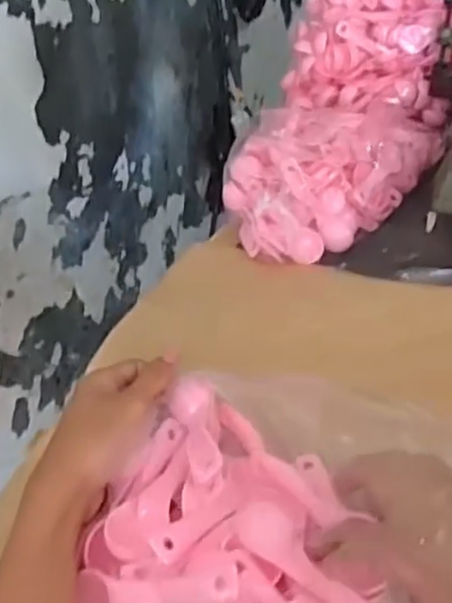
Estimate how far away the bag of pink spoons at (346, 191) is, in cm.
74.3
